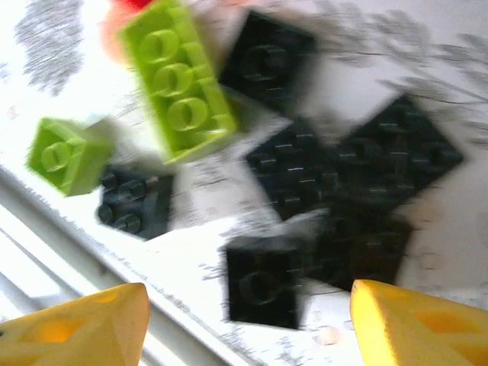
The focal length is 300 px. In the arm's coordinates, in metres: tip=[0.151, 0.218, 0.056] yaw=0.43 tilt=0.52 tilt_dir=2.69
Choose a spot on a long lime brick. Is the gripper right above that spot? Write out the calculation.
Long lime brick: at (194, 120)
Where the gripper would land: (270, 271)
Error right in the picture ~ -0.033 m
Error up in the picture ~ 0.062 m
Picture right, in the arm's axes = (cos(yaw), sin(yaw)) = (cos(0.43), sin(0.43)) = (0.909, 0.417)
Picture up, in the arm's axes = (-sin(yaw), cos(yaw)) = (-0.417, 0.909)
Move = error right * picture right + error up * picture up = -0.033 * (0.909, 0.417) + 0.062 * (-0.417, 0.909) = (-0.056, 0.043) m
Target = tip + move = (0.151, 0.218) + (-0.056, 0.043) = (0.095, 0.261) m
Distance to move = sqrt((-0.056)**2 + 0.043**2) = 0.071 m
Lined up (within 0.02 m)? 0.071 >= 0.02, so no
